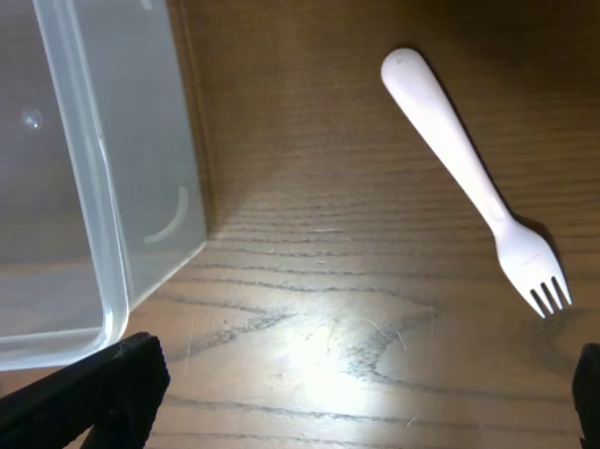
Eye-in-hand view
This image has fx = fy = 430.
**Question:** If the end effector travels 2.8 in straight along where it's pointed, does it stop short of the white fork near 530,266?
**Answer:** yes

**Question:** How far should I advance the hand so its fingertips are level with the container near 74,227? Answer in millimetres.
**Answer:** Close to 143 mm.

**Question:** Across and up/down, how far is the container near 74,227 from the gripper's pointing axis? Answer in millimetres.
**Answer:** To line the gripper up with the container near 74,227 in its own frame, it should move 164 mm to the left and 34 mm down.

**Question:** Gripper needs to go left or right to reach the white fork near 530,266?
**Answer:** Right, judging by the image.

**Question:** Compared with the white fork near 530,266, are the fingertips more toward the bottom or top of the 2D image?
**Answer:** The fingertips are closer to the bottom edge than the white fork near 530,266.

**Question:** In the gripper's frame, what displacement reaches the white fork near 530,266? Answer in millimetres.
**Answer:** Go 85 mm to the right, 42 mm down and 118 mm forward.

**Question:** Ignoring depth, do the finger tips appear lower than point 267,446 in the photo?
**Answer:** No.

